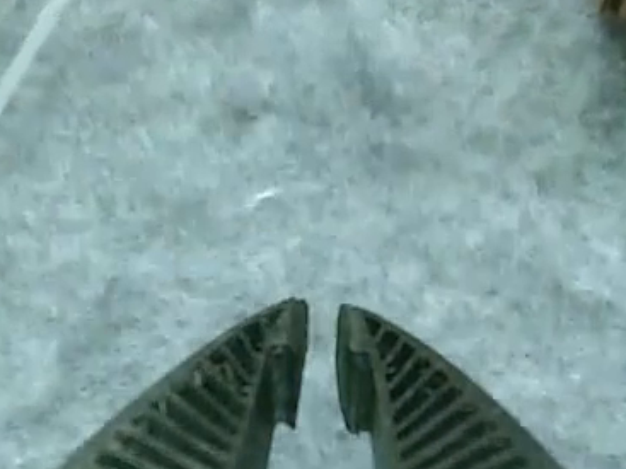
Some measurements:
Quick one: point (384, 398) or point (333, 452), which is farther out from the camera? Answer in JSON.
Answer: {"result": "point (333, 452)"}
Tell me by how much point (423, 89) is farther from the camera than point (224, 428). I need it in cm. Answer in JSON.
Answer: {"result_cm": 5.0}
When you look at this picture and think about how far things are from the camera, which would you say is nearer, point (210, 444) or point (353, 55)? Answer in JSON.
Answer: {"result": "point (210, 444)"}
